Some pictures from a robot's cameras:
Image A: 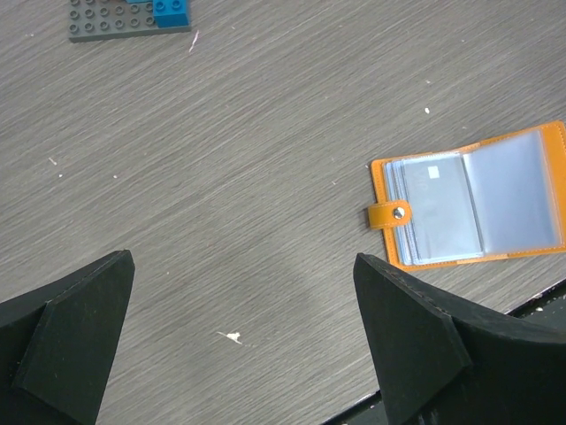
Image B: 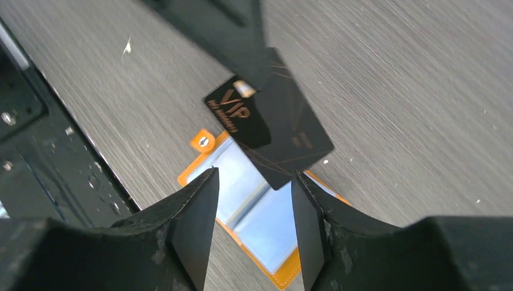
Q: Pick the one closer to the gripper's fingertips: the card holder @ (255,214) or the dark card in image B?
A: dark card
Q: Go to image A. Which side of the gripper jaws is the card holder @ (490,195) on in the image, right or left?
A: right
